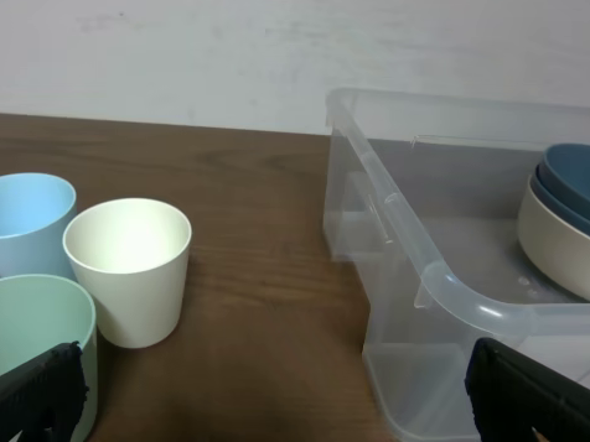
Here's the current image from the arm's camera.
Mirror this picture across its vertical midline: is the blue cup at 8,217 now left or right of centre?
right

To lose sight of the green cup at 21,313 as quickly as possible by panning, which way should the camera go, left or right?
right

